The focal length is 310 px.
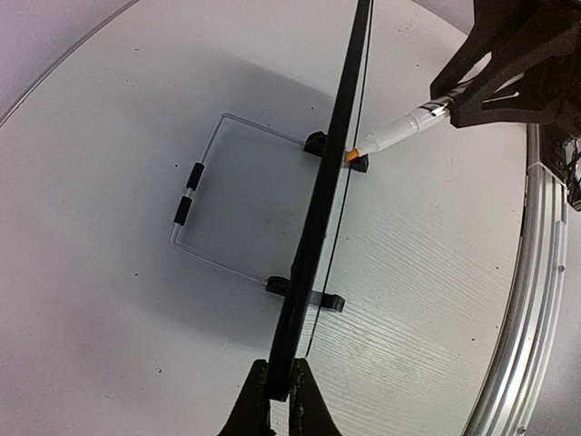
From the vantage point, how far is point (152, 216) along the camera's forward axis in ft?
0.948

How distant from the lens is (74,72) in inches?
13.23

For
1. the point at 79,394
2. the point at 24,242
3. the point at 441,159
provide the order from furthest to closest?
the point at 441,159
the point at 24,242
the point at 79,394

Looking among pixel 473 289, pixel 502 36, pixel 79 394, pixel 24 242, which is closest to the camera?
pixel 502 36

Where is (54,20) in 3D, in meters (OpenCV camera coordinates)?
(-0.360, -0.303, 0.329)

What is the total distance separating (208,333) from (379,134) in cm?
22.6

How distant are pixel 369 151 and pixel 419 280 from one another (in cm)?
23.8

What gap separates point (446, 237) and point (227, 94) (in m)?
0.313

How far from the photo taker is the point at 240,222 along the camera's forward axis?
30.1cm

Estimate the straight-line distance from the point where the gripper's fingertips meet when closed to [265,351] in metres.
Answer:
0.186

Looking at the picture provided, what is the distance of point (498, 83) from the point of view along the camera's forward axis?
0.337ft

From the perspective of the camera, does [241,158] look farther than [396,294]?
Yes

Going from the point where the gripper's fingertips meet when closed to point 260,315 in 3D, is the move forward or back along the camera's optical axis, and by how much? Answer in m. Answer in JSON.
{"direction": "forward", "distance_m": 0.180}

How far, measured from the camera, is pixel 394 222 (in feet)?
1.074

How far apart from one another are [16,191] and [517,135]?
2.483 ft

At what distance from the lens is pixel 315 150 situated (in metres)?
0.339

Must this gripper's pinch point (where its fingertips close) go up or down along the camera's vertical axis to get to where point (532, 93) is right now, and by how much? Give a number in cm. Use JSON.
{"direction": "up", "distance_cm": 11.3}

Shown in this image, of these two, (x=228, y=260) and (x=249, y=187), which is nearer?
(x=228, y=260)

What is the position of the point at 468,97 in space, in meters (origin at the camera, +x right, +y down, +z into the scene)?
(0.080, -0.049, 0.110)

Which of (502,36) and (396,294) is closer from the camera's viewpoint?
(502,36)

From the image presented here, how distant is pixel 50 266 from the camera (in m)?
0.253

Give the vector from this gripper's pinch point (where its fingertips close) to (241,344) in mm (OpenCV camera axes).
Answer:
(-38, 68, 168)

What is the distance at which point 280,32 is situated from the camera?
408 mm

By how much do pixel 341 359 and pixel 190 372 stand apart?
142 millimetres

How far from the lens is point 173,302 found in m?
0.265

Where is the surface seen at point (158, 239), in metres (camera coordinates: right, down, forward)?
(-0.120, 0.026, 0.283)

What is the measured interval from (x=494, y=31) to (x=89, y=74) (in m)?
0.445
